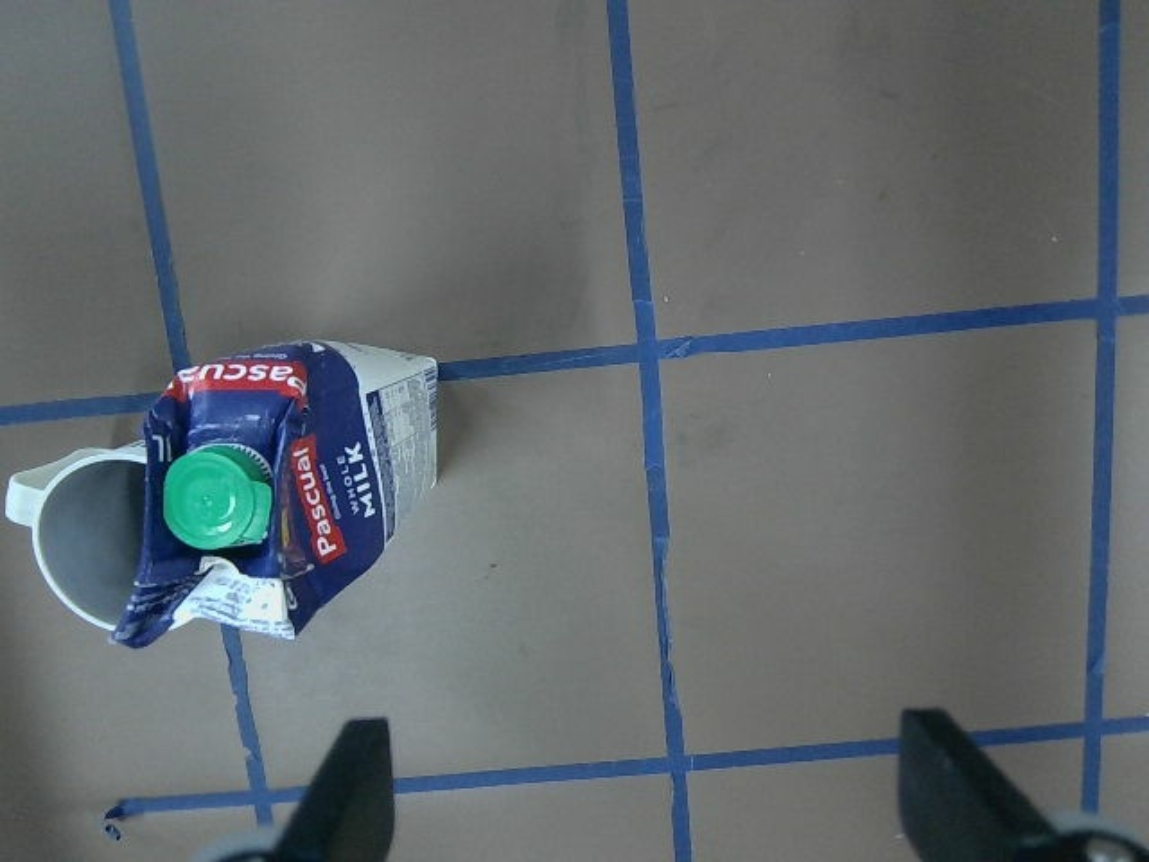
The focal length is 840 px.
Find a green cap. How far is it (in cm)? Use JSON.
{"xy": [218, 492], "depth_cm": 25.1}
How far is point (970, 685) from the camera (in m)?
0.47
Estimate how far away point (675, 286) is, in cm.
42.8
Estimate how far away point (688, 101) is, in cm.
41.1
